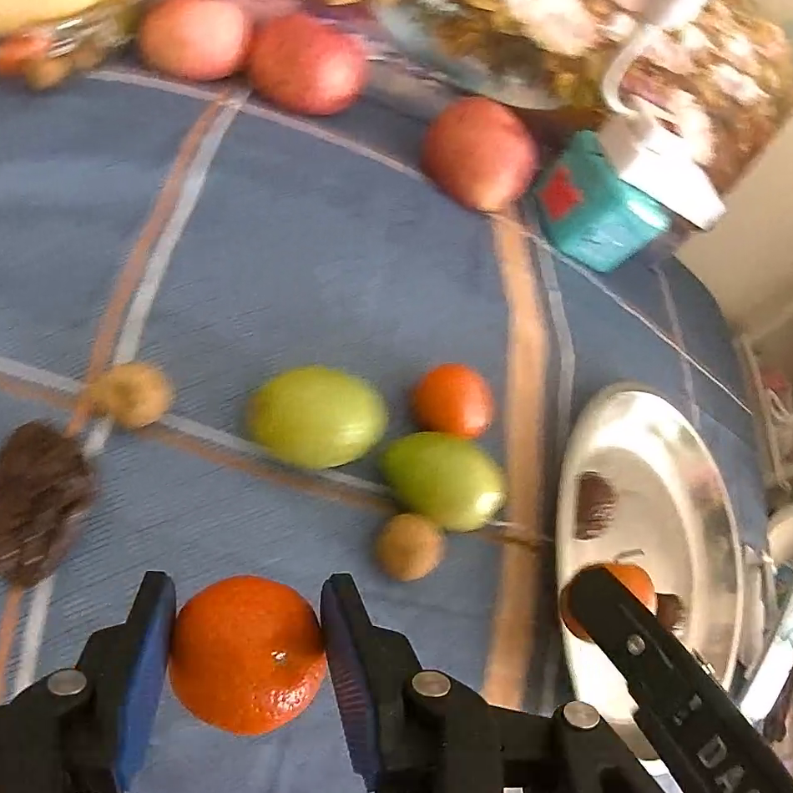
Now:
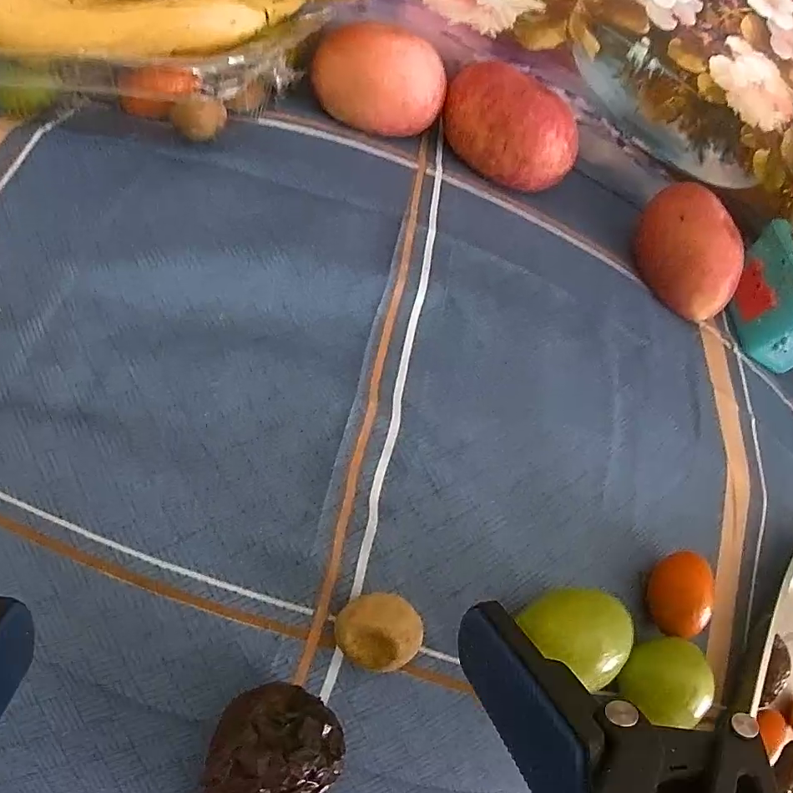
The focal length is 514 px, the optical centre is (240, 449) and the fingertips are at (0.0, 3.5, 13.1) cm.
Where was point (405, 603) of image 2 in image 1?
[151, 372]
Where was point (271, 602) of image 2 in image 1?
[51, 375]
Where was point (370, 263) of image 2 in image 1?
[158, 159]
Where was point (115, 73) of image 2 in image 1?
out of view
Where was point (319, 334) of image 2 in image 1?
[113, 206]
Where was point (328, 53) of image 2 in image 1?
[151, 19]
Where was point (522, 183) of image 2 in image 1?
[307, 106]
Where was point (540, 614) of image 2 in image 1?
[275, 389]
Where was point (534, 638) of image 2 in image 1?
[269, 407]
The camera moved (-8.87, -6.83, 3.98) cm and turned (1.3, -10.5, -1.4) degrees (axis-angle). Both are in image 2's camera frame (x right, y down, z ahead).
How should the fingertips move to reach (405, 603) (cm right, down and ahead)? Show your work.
Match in image 1: (151, 372)
Lens distortion: too large to triangulate
Estimated depth ≈ 14.0 cm
Right of the camera ≈ 4.8 cm
Down from the camera ≈ 4.5 cm
From the fingertips = (right, down, depth) - fingertips = (4.8, 4.5, 14.0) - (0.0, 3.5, 13.1) = (4.8, 1.0, 0.9) cm
Is that point where the fingertips would close? maybe
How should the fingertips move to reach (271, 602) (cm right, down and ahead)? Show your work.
Match in image 1: (51, 375)
Lens distortion: too large to triangulate
Estimated depth ≈ 15.3 cm
Right of the camera = (x - centre x) × depth / focal length = (271 - 240) × 15.3 / 514 = 0.9 cm
Down from the camera = (y - centre y) × depth / focal length = (602 - 449) × 15.3 / 514 = 4.6 cm
From the fingertips = (right, down, depth) - fingertips = (0.9, 4.6, 15.3) - (0.0, 3.5, 13.1) = (0.9, 1.1, 2.2) cm
Is that point where the fingertips would close? no
